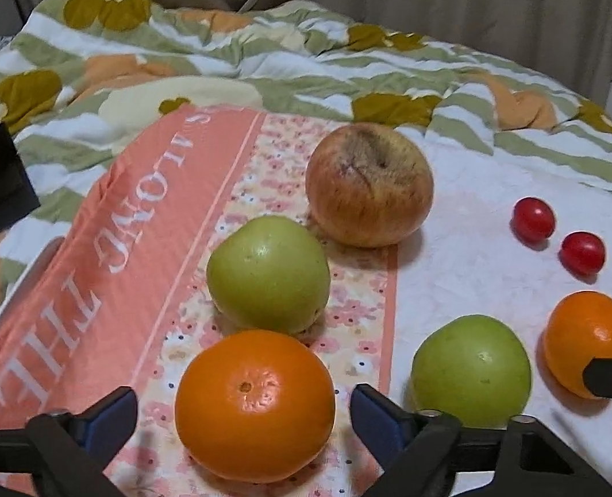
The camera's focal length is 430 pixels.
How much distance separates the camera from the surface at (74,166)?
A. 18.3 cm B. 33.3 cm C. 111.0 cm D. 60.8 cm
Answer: D. 60.8 cm
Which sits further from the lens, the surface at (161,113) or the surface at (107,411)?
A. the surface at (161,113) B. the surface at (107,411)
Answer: A. the surface at (161,113)
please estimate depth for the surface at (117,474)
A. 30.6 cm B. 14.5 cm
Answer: B. 14.5 cm
